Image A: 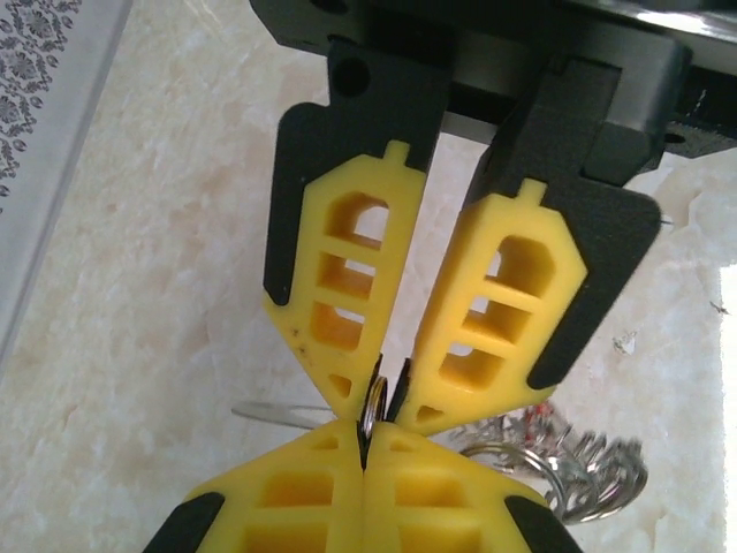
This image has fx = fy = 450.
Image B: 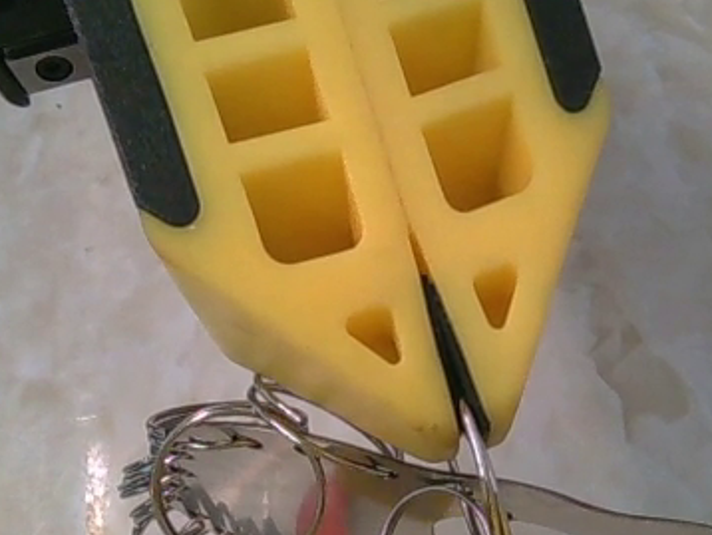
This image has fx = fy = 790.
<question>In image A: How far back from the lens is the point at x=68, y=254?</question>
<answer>Depth: 0.515 meters.</answer>
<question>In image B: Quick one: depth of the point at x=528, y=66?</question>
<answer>It's 0.083 meters away.</answer>
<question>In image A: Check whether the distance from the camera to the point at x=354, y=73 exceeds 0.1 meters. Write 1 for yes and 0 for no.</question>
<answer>0</answer>
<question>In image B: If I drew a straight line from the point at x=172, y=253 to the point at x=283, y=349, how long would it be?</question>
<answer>Around 0.015 meters, point to point.</answer>
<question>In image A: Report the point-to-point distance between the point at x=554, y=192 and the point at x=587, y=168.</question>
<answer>The distance is about 0.006 meters.</answer>
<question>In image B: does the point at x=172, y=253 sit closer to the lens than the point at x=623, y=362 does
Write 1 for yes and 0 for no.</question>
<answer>1</answer>
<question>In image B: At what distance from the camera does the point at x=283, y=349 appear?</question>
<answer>It's roughly 0.081 meters from the lens.</answer>
